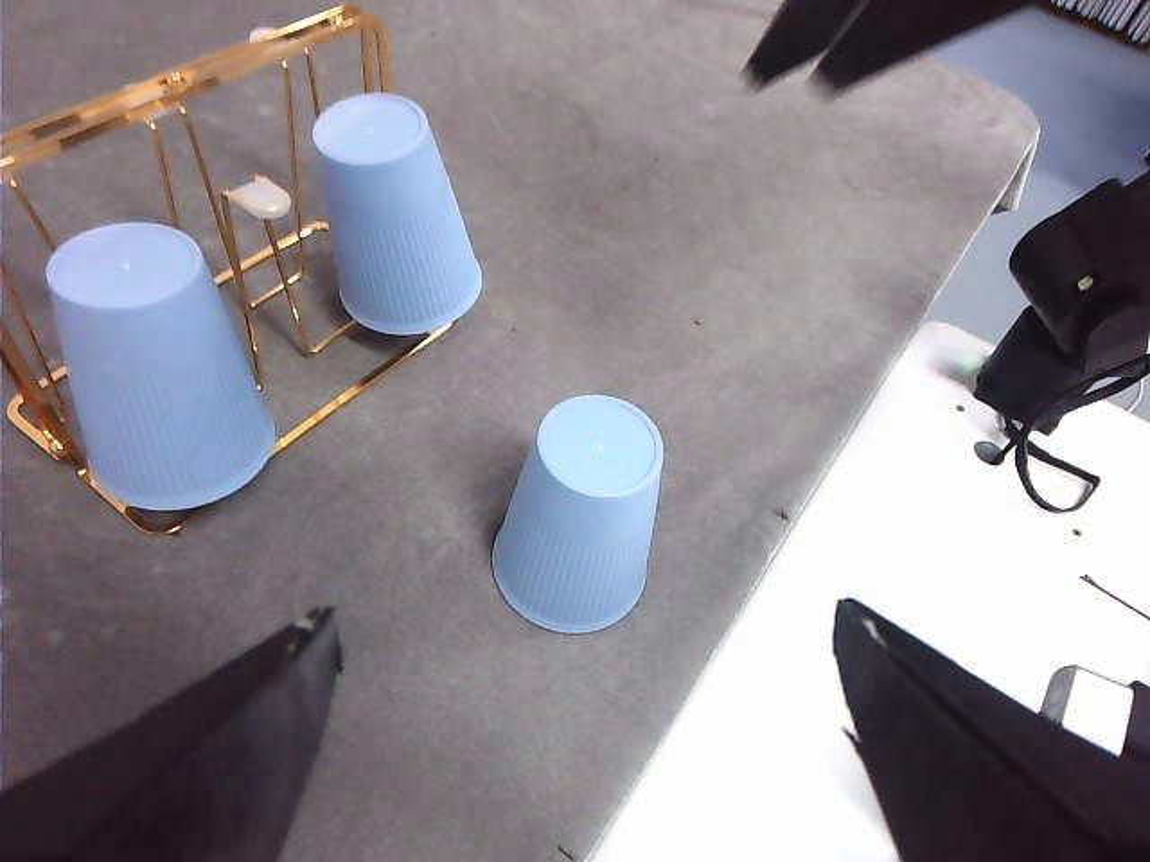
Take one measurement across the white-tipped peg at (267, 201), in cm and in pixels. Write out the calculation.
Physical size ≈ 2.6 cm
Edge pixels: (240, 185), (288, 214)
Size in pixels = √((288 − 240)² + (214 − 185)²) = 56 px
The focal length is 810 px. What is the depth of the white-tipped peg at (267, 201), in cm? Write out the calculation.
Distance from the camera = focal length × physical size ÷ size in pixels = 810 × 2.6 ÷ 56 = 37.6 cm
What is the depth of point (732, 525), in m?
0.471
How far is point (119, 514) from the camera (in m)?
0.420
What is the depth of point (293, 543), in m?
0.424
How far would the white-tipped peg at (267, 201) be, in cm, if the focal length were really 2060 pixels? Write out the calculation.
Distance from the camera = focal length × physical size ÷ size in pixels = 2060 × 2.6 ÷ 56 = 95.6 cm
